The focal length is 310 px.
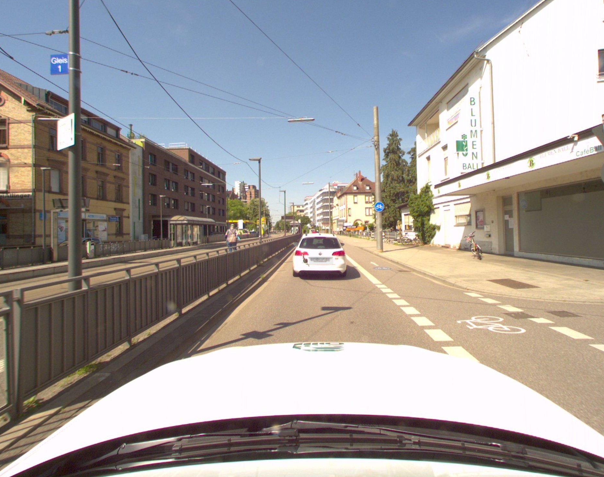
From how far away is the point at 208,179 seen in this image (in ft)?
229

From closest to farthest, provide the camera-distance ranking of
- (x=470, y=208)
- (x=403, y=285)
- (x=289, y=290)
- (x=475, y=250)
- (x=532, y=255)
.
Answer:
1. (x=289, y=290)
2. (x=403, y=285)
3. (x=532, y=255)
4. (x=475, y=250)
5. (x=470, y=208)

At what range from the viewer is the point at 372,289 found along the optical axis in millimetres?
8209

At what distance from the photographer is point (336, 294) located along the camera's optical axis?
761cm

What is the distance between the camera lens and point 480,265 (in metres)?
11.5

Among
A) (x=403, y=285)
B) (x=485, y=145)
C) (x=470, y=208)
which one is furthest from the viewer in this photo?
(x=470, y=208)

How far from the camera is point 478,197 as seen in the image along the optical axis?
634 inches

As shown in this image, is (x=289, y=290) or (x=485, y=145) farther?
(x=485, y=145)

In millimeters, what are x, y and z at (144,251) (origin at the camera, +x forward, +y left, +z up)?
(25488, 12445, -1001)

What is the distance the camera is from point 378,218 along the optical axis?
147 ft

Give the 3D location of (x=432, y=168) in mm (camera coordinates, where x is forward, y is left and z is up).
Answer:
(22131, -9486, 4976)

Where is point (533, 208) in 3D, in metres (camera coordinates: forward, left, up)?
(12.04, -9.22, 1.19)

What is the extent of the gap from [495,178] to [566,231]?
297 cm

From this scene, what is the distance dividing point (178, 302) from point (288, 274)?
6.24m

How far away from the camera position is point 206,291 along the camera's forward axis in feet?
22.0

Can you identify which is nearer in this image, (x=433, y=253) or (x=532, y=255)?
(x=532, y=255)

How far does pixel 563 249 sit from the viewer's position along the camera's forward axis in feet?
35.2

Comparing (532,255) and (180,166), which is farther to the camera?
(180,166)

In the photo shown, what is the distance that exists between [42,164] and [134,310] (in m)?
31.8

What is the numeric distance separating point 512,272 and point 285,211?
19170 mm

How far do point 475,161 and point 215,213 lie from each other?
214ft

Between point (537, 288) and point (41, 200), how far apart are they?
3467cm

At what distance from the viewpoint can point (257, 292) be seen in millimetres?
8156
